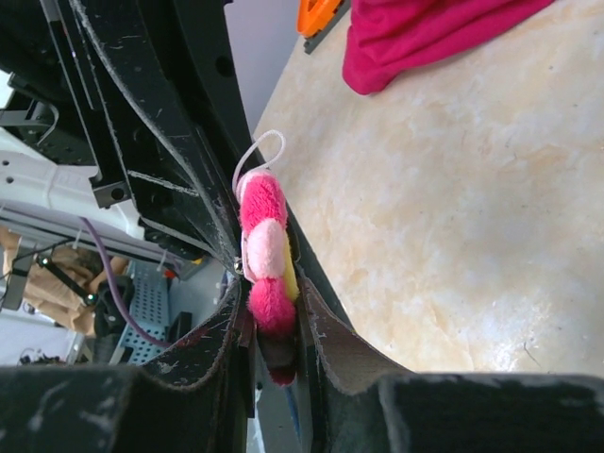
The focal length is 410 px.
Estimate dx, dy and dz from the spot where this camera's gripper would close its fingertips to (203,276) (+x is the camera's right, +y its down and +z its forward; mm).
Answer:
(-170, 68, 585)

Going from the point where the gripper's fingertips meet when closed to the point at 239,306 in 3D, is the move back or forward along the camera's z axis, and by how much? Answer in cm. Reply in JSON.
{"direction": "back", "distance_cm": 4.0}

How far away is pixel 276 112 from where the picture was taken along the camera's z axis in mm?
672

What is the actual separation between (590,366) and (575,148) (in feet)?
0.370

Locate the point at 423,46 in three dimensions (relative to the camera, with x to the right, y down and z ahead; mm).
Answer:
(99, -147, 336)

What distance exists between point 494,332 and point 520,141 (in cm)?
11.8

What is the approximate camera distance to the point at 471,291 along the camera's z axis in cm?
25.3

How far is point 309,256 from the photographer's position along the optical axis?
440mm

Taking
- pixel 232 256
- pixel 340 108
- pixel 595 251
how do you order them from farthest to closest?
1. pixel 340 108
2. pixel 595 251
3. pixel 232 256

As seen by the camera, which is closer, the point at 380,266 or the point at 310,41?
the point at 380,266

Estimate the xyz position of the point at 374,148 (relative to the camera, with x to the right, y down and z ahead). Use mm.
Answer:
(68, -74, 391)

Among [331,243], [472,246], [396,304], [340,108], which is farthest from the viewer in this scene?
[340,108]

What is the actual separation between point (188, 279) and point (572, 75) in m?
0.723

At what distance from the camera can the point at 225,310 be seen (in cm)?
10.6

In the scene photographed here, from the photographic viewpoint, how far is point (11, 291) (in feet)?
2.697

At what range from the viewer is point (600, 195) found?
0.205 metres

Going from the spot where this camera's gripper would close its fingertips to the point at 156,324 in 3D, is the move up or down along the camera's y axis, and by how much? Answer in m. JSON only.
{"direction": "down", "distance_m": 0.171}

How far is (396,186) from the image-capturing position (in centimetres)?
34.6

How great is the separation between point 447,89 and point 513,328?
7.65 inches

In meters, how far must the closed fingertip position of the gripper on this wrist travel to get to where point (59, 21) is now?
0.133

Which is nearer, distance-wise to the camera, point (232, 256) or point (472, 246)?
point (232, 256)

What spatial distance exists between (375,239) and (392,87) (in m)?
0.154

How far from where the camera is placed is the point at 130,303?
793mm

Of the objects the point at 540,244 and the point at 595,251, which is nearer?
the point at 595,251

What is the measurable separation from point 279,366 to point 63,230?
80.7 centimetres

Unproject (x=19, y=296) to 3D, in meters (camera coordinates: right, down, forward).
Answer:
(-0.600, 0.149, 0.836)

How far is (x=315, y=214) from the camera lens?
0.454 metres
